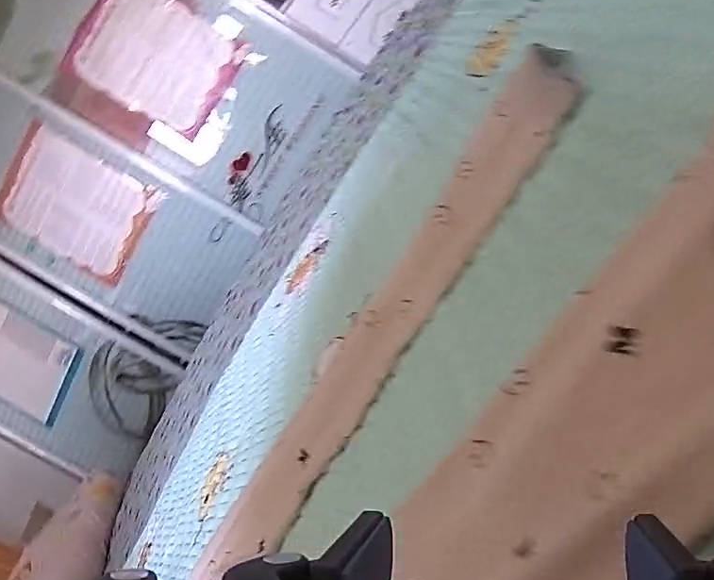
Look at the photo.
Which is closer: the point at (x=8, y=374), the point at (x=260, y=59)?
The point at (x=260, y=59)
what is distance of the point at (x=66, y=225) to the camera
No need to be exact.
2734 mm
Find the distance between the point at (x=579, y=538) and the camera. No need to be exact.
192 mm
